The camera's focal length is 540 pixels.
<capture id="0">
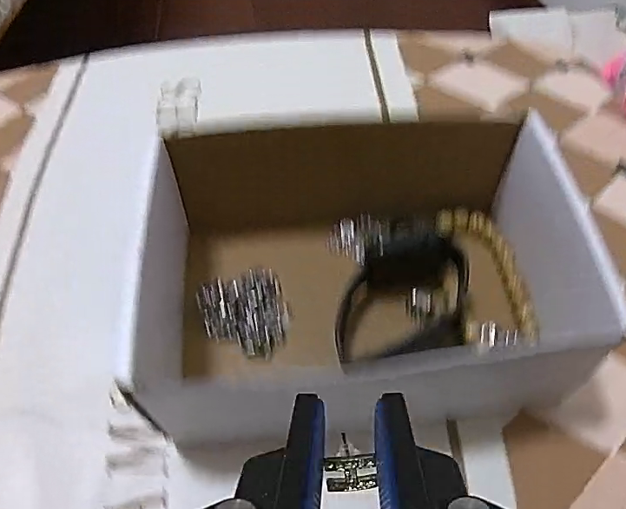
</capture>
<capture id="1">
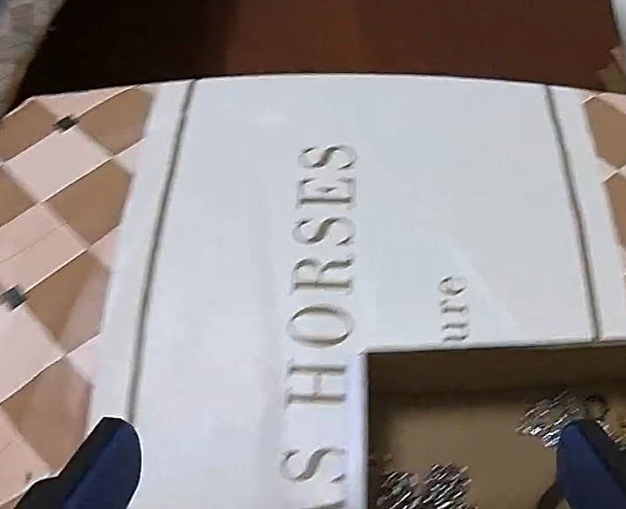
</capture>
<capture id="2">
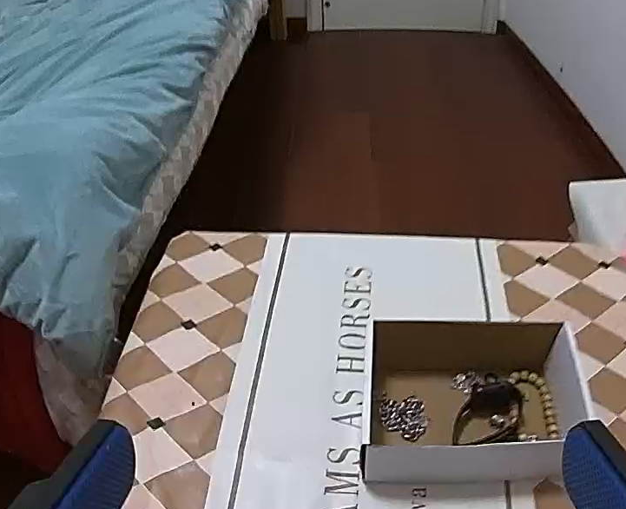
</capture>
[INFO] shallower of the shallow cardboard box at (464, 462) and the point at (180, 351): the shallow cardboard box at (464, 462)
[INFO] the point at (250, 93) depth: 194 centimeters
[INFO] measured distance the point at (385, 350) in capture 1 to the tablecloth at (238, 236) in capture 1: 13 centimeters
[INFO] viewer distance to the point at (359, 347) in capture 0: 24 centimeters
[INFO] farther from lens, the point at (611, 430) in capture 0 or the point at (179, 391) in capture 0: the point at (611, 430) in capture 0
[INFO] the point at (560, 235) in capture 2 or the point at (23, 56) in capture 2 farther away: the point at (560, 235) in capture 2
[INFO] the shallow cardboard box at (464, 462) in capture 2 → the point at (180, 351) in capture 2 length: 29 centimeters
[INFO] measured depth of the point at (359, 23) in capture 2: 242 centimeters
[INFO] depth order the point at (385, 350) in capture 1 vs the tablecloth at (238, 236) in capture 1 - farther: the tablecloth at (238, 236) in capture 1
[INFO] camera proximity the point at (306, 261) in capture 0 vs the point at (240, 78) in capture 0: the point at (306, 261) in capture 0
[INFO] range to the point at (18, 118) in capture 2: 57 centimeters
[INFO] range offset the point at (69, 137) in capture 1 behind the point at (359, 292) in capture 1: 5 centimeters
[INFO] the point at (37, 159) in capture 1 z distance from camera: 30 centimeters
